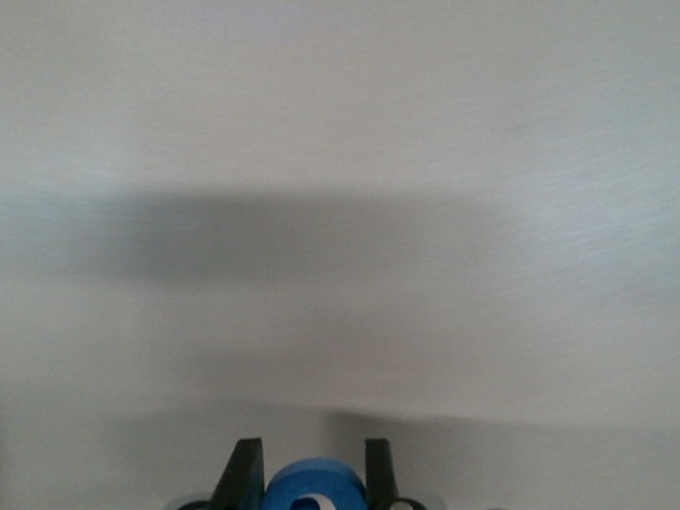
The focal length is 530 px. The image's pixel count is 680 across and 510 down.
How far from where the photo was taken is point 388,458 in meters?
0.14

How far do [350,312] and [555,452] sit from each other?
84mm

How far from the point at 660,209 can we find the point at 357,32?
0.11 meters

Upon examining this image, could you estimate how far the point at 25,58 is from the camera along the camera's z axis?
7.48 inches

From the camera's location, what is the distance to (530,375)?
6.87 inches

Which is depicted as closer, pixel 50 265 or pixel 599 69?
pixel 599 69

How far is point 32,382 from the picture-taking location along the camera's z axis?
7.77 inches

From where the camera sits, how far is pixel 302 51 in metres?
0.18

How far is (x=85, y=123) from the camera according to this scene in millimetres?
189

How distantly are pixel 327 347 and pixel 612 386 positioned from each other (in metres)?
0.10

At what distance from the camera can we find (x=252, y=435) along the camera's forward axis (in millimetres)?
188

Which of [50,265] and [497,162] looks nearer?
[497,162]

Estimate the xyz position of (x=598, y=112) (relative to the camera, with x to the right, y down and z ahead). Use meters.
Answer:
(0.082, -0.045, 0.167)

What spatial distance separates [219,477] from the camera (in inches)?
7.50

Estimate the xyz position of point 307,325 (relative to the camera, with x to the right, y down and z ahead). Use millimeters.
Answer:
(-11, 24, 183)

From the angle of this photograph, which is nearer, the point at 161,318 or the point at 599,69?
the point at 599,69

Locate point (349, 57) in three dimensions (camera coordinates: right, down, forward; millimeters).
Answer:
(3, -65, 176)

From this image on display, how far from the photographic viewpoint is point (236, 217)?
18.4 centimetres

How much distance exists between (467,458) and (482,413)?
17mm

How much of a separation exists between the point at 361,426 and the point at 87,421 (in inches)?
4.02

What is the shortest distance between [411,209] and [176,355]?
0.10 meters
